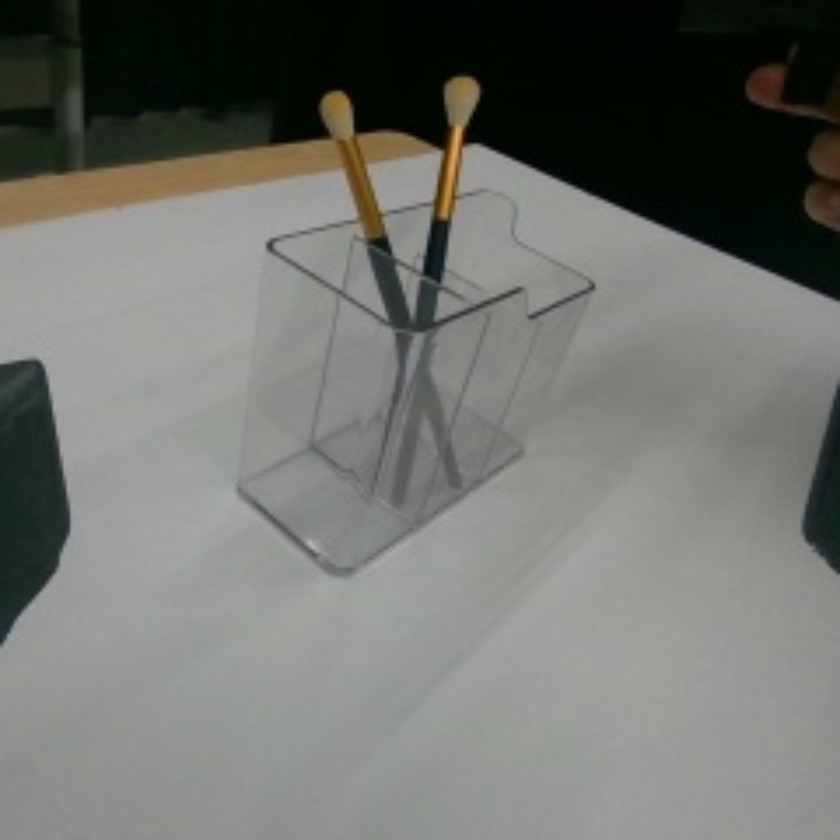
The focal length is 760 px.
<question>How wide should I open the fingers to get around the holder at <393, 404>? Give it in centimetres.</question>
<answer>15.5</answer>
<question>Could you estimate how far the makeup brush at <460, 92> is from the camera? Give it in centimetres.</question>
<answer>28.0</answer>
